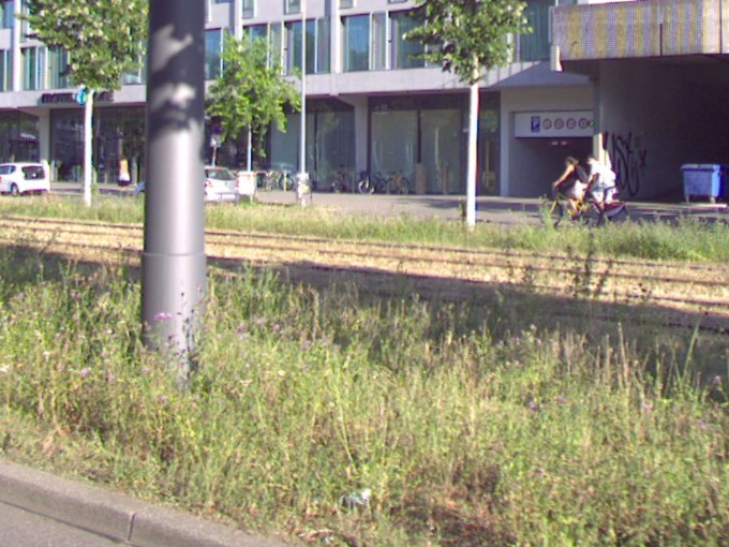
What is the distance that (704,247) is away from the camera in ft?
47.5

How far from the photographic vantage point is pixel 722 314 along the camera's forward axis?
30.0 feet

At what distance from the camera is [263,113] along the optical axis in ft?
128

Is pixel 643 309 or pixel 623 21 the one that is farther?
pixel 623 21

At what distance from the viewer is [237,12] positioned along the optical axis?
4823 cm

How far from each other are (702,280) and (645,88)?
31609 mm

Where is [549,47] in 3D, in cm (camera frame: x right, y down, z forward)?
(630, -748, 3599)

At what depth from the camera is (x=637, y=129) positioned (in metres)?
41.3

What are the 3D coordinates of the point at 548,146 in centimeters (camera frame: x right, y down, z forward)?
(729, -490, 4233)

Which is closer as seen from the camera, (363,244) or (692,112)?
(363,244)

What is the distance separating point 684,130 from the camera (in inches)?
1777

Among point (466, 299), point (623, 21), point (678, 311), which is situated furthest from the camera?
point (623, 21)

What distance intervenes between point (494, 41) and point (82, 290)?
10.4 meters

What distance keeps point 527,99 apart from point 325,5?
32.1 ft

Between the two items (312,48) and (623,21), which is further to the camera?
(312,48)

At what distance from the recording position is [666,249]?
46.9 ft

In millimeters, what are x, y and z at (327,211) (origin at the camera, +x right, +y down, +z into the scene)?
(-1299, -2152, 37811)

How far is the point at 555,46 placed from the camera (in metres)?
35.6

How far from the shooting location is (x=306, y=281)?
31.9ft

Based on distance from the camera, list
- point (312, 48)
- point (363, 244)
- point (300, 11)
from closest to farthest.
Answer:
point (363, 244), point (300, 11), point (312, 48)

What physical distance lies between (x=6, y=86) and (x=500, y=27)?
4813 cm

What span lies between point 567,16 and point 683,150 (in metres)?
12.3

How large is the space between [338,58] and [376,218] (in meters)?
27.0
